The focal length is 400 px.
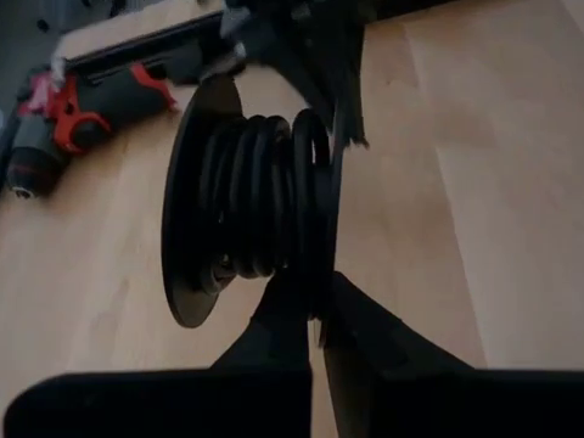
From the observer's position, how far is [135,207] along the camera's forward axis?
0.369 metres

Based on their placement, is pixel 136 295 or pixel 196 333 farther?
pixel 136 295

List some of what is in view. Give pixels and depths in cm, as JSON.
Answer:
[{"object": "black reel", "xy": [243, 220], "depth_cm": 9.2}]

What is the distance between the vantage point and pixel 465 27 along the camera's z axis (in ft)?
1.184

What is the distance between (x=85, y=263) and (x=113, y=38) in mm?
355

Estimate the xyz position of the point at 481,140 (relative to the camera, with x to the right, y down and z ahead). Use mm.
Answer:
(141, -59, 297)

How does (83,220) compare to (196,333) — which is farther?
(83,220)

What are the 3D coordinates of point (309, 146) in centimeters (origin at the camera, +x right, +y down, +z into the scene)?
(0.4, -1.7, 9.4)

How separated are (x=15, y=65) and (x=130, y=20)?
96.68 inches

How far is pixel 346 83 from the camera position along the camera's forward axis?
0.224 metres

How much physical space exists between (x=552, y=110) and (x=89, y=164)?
1.423 feet

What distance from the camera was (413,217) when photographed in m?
0.281

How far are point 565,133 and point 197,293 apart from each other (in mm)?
292

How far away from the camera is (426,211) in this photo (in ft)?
0.920

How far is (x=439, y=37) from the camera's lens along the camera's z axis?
36.3 centimetres

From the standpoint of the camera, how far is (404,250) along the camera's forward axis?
0.888ft

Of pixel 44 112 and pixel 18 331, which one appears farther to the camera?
pixel 44 112

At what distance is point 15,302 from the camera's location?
1.155ft
